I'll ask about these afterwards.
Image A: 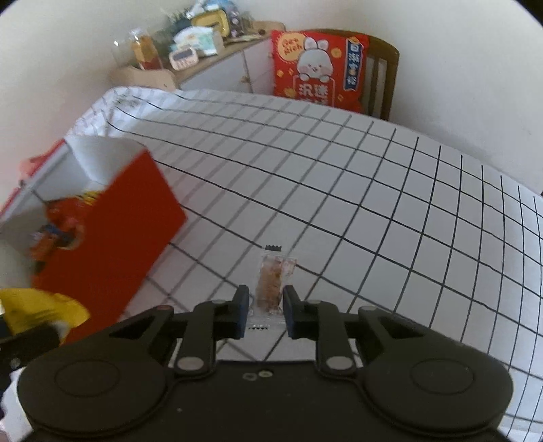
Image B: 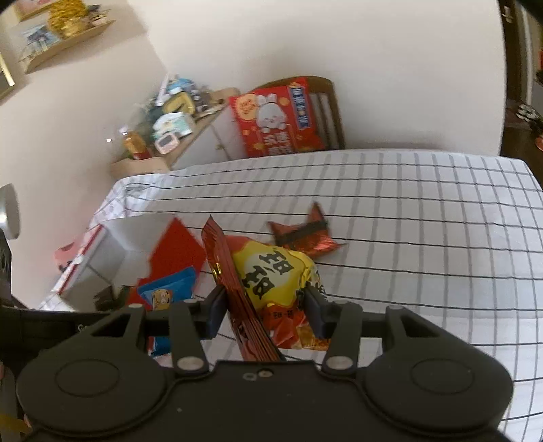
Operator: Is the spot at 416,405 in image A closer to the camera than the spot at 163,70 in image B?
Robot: Yes.
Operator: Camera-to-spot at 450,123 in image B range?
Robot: 32.0 inches.
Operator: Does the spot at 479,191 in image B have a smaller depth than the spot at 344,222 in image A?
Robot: No.
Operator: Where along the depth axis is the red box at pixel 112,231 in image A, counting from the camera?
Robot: 7.7 inches.
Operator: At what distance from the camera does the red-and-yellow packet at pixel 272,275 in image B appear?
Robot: 4.8 inches.
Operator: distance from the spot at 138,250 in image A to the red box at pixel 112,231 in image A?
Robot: 1.6 inches.
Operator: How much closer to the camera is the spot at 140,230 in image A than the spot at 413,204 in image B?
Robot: 5.1 inches.
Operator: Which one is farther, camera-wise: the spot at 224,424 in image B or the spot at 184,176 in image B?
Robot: The spot at 184,176 in image B.
